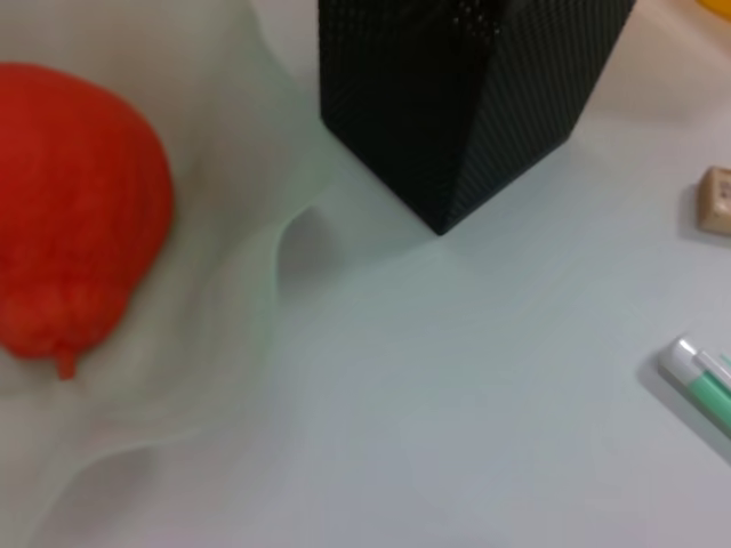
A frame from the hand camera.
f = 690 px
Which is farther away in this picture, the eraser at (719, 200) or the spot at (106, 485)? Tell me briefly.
My answer is the eraser at (719, 200).

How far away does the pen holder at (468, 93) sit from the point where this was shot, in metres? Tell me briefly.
That's 0.193 meters.

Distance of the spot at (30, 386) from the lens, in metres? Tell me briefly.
About 0.219 meters.

